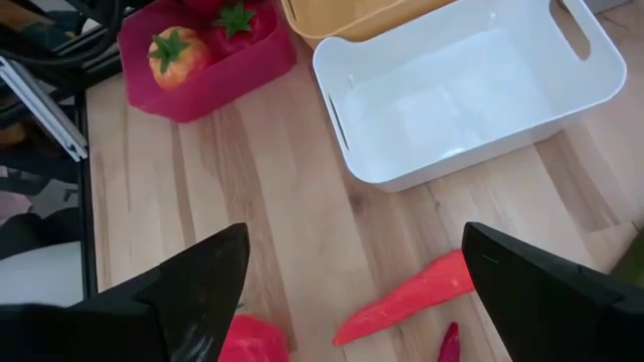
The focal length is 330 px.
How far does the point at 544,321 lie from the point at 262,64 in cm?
34.3

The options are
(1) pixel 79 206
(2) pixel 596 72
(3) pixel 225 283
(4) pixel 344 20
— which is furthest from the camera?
(1) pixel 79 206

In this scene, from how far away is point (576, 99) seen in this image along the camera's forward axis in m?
0.258

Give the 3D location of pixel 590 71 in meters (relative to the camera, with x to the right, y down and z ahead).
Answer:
(0.192, -0.081, 0.236)

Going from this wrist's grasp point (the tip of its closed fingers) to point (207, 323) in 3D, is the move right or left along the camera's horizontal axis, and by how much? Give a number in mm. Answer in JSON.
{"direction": "left", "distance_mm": 39}

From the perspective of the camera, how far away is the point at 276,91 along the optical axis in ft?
1.253

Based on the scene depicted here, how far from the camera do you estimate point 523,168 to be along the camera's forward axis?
0.290m

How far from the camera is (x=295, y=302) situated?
1.045ft

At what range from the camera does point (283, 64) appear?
0.368 metres

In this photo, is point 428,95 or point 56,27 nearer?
point 428,95

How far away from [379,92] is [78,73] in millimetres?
423

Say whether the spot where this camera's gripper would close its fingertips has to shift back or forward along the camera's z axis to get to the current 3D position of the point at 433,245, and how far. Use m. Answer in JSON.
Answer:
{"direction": "forward", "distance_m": 0.187}

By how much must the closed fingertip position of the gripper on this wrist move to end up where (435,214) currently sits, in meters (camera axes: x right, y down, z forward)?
(0.090, 0.010, 0.193)

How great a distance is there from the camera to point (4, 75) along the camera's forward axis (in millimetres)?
384

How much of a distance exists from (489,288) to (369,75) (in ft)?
0.941

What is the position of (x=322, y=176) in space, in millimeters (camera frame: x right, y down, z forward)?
(-4, -7, 341)

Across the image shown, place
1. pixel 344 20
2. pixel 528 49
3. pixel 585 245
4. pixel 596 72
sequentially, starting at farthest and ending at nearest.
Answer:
pixel 344 20, pixel 528 49, pixel 585 245, pixel 596 72

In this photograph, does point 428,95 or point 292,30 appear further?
point 292,30

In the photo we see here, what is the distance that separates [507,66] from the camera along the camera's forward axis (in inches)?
12.32

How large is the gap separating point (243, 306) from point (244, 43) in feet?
0.880

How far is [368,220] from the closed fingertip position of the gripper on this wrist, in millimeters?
211

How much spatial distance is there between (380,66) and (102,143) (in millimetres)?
381

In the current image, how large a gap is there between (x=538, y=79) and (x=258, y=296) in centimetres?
33.9

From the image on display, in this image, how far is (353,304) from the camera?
0.304m

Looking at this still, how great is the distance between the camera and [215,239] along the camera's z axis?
90mm

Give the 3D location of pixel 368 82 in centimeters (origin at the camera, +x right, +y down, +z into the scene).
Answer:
(4.5, -10.7, 34.8)

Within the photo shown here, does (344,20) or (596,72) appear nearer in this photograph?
(596,72)
